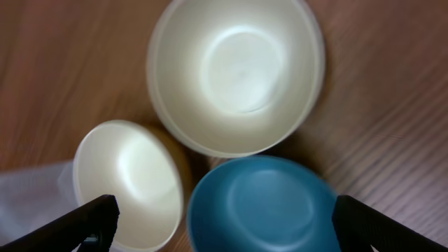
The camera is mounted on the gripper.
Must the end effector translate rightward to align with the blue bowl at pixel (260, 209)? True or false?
true
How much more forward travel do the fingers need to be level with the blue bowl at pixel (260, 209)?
14.3 cm
